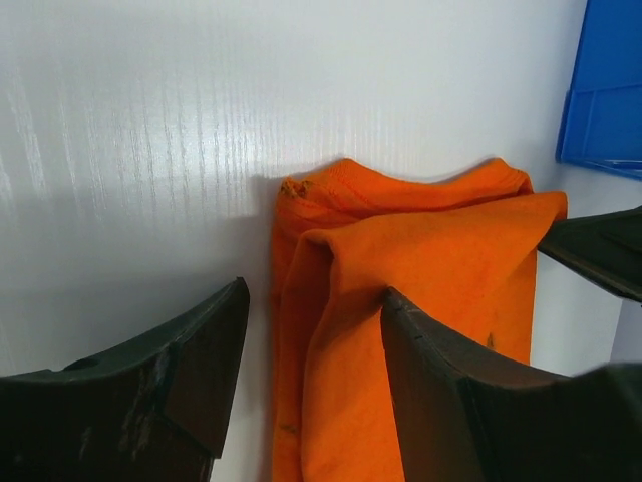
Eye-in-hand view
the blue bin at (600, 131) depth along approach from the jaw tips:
0.17 meters
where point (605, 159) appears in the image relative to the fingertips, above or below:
Above
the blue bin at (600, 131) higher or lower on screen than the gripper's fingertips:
Higher
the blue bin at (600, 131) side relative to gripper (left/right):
Right
